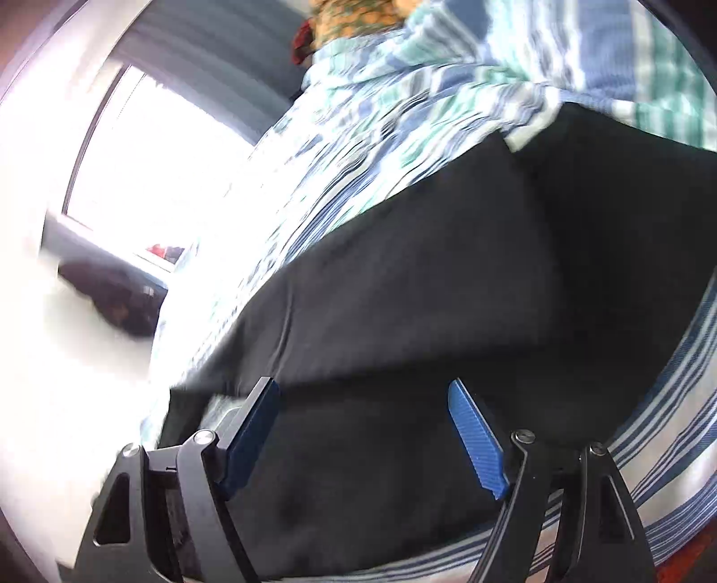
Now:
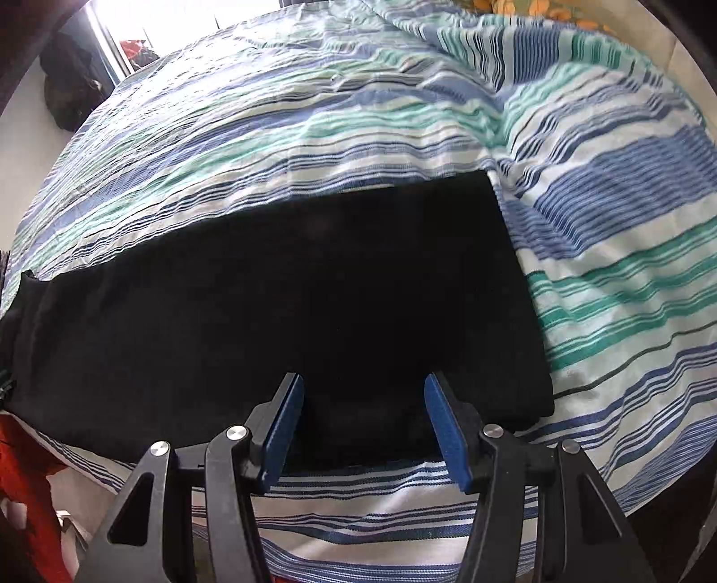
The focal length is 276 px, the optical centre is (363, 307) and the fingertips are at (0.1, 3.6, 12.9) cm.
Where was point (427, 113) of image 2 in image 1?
[464, 98]
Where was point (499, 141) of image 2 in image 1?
[522, 78]
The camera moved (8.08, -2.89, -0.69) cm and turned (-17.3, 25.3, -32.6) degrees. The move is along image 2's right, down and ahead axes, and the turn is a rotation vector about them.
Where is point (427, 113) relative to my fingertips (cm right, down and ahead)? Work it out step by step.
Match in image 1: (464, 98)
Lens distortion: too large to triangulate
Depth ≈ 21.5 cm
Right of the camera ≈ 6.2 cm
Down from the camera ≈ -18.9 cm
Offset = (right, down, depth) − fingertips = (6.2, -18.9, 21.5) − (0.1, 3.6, 12.9) = (6.1, -22.5, 8.6) cm
Between the fingers? no
